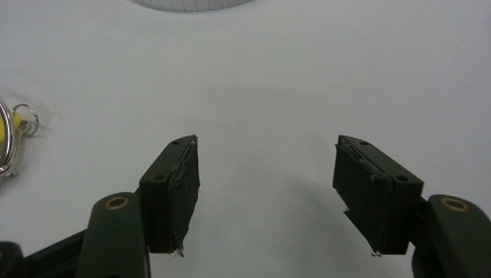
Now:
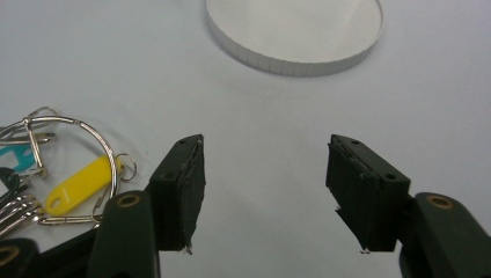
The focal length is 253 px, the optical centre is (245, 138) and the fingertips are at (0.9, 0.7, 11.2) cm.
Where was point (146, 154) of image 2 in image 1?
[55, 107]
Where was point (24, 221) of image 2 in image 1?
out of view
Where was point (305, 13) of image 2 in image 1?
out of view
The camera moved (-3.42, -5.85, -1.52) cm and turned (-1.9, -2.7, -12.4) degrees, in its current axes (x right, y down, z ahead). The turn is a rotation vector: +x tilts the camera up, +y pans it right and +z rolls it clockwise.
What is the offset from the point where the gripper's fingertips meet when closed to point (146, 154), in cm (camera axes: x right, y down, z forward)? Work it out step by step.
Match in image 1: (55, 107)
Lens distortion: small
Without the rotation = (55, 107) rotated by (1.9, 2.7, 12.4) degrees = (83, 62)
Disparity in y = 62 - 154 = -92 px
Pixels from centre = 62 - 138 = -76 px
Depth = (focal length * move down - pixels from centre * move ahead) / disparity = (253 * (-5.85) - (-76) * (-1.52)) / (-92) = (-1480.05 - 115.52) / (-92) = -1595.57 / (-92) = 17.3 cm
Right of the camera = (x - centre x) * depth / focal length = (146 - 245) * 17.3 / 253 = -6.8 cm
Down from the camera = (y - centre y) * depth / focal length = (154 - 138) * 17.3 / 253 = 1.1 cm
From the fingertips = (right, down, depth) - fingertips = (-6.8, 1.1, 17.3) - (0.9, 0.7, 11.2) = (-7.7, 0.4, 6.1) cm
Is that point where the fingertips would close? no
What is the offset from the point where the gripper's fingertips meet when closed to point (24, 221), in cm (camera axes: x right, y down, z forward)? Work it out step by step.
Match in image 1: out of view, so can't triangulate
Depth by eye ~ 14.1 cm
Right of the camera = (x - centre x) * depth / focal length = (24 - 245) * 14.1 / 253 = -12.3 cm
Down from the camera = (y - centre y) * depth / focal length = (221 - 138) * 14.1 / 253 = 4.6 cm
From the fingertips = (right, down, depth) - fingertips = (-12.3, 4.6, 14.1) - (0.9, 0.7, 11.2) = (-13.2, 3.9, 2.9) cm
Is that point where the fingertips would close? no
